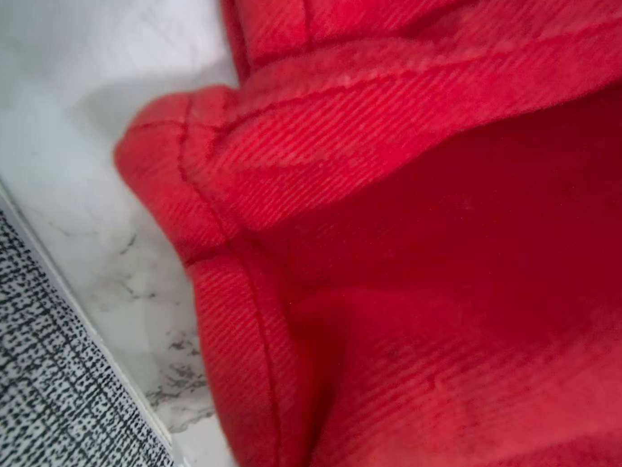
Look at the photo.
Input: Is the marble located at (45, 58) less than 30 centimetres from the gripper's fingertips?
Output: Yes
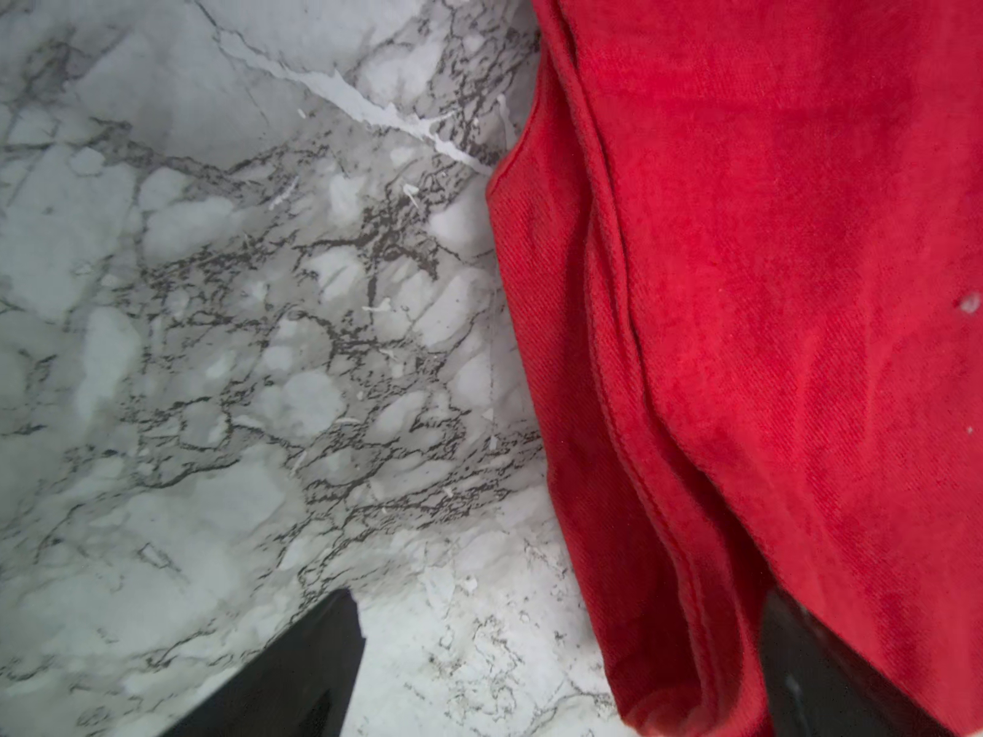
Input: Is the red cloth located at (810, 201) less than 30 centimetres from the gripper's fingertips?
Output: Yes
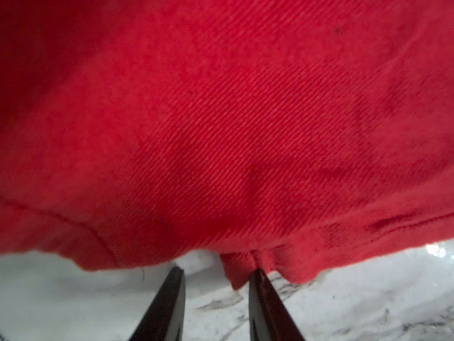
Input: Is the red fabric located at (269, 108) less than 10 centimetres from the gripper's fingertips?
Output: Yes
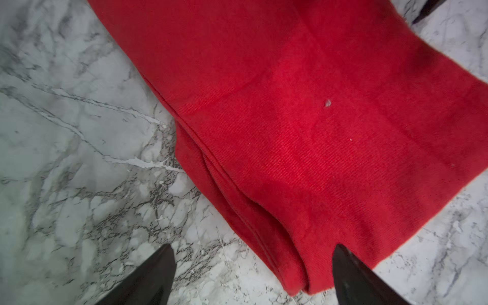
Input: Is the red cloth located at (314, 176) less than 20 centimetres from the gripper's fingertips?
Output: Yes
